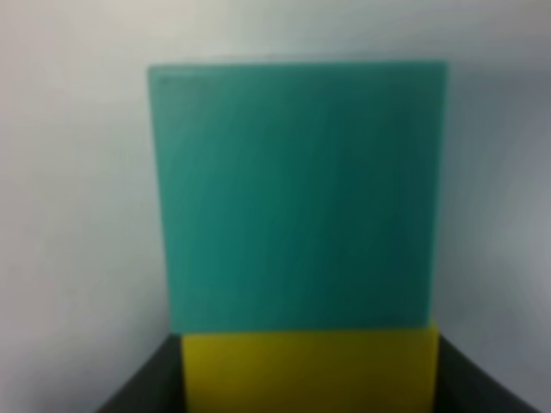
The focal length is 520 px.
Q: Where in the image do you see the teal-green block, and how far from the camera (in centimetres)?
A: [297, 194], 9.0 cm
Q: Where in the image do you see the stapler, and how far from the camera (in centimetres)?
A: The camera can't see the stapler from here.
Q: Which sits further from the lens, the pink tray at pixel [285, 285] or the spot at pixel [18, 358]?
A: I'd need a view that shows the pink tray, and this one doesn't.
